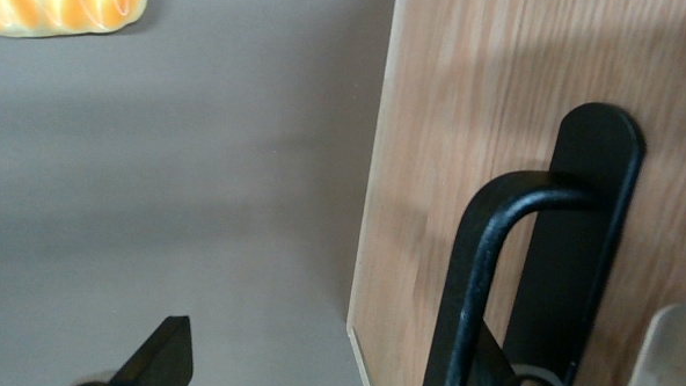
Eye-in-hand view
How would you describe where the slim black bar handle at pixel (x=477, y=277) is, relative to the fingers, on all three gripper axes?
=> 46 mm right, 26 mm up and 38 mm back.
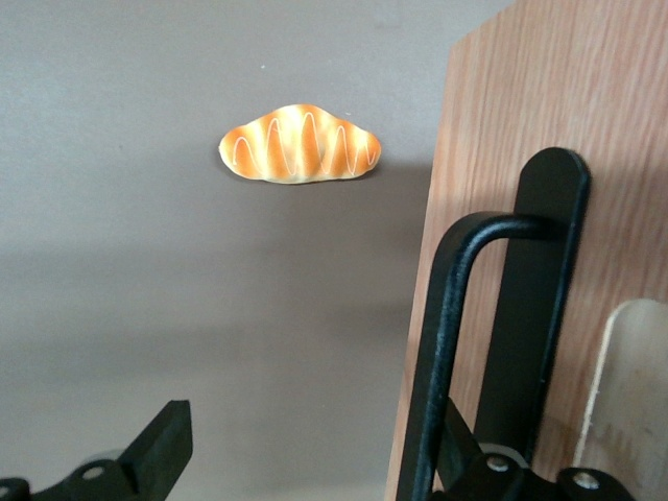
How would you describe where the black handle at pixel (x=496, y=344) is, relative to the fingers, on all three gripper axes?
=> 72 mm right, 21 mm up and 8 mm back.
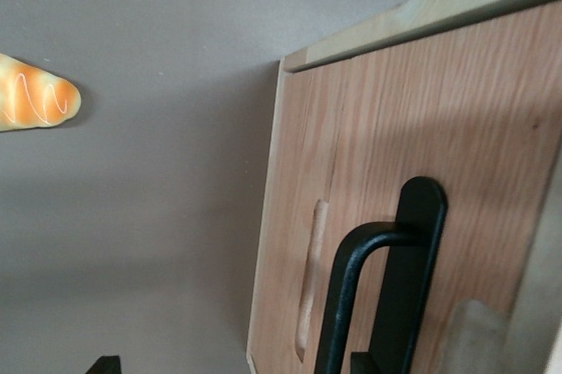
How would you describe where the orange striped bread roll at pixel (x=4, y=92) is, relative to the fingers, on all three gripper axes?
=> 193 mm left, 127 mm up and 168 mm forward.
